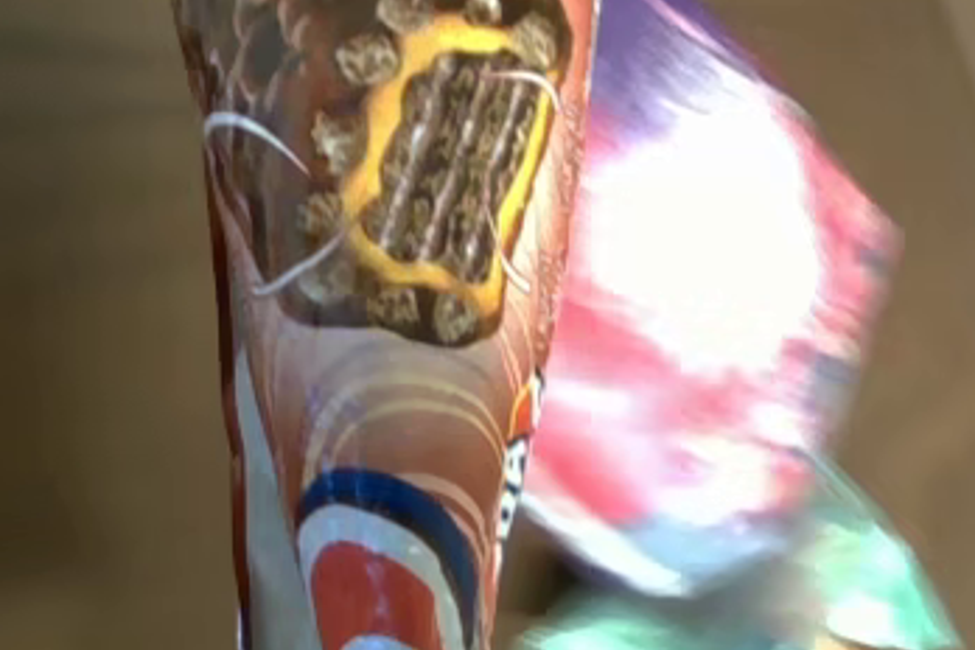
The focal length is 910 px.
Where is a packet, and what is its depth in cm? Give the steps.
Pixel: (732, 239)
Edge pixels: (677, 596), (756, 69)
Size in pixels = sqrt((756 - 677)^2 + (596 - 69)^2) = 533 px
Real size ≈ 12.6 cm
Depth = focal length * real size / size in pixels = 910 * 12.6 / 533 = 21.5 cm
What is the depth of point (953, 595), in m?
0.345
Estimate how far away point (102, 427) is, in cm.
18.9
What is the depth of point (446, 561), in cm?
7.0
